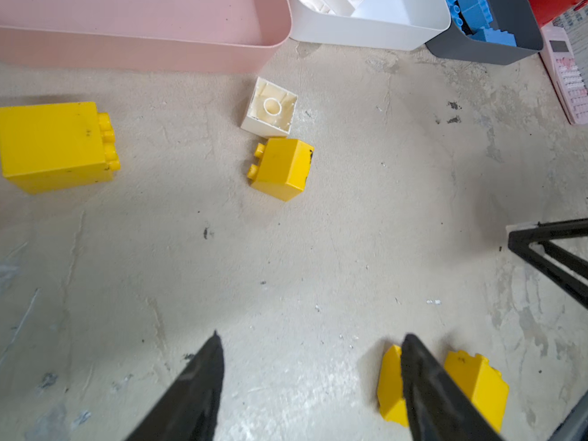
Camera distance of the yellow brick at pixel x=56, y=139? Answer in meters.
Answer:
About 0.143 m
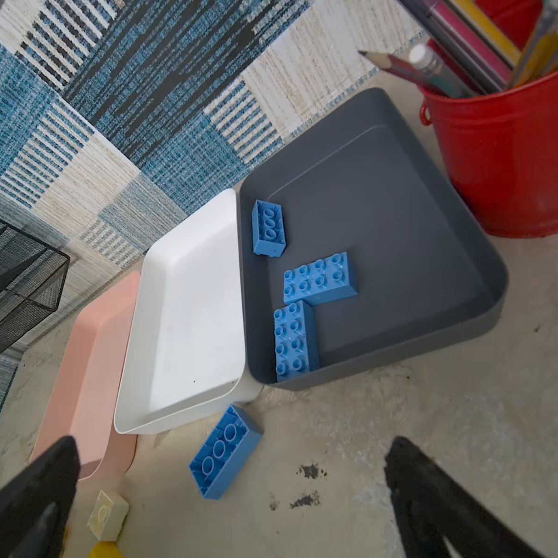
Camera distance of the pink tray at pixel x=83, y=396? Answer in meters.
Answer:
About 0.504 m
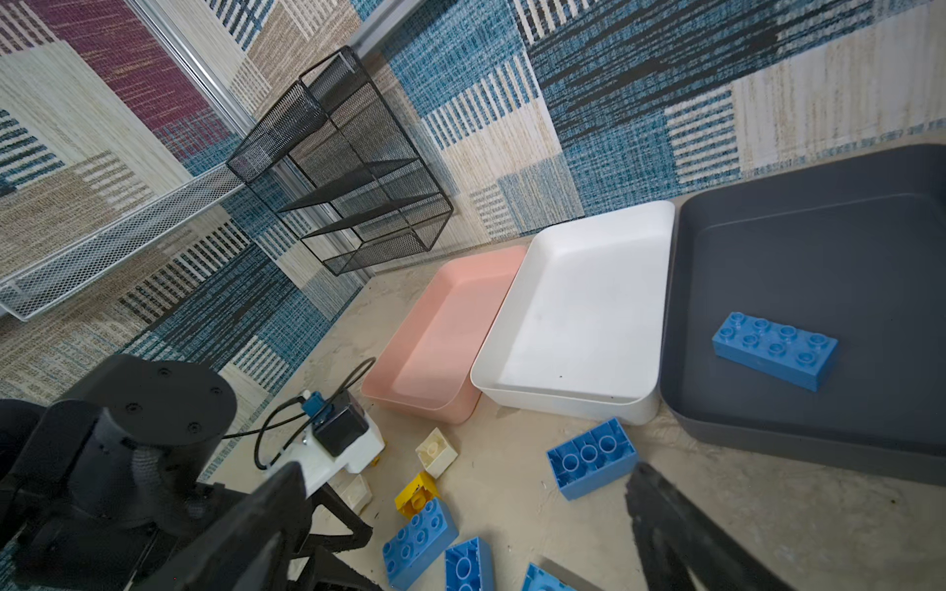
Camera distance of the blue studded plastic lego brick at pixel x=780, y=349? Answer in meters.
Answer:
About 0.237 m
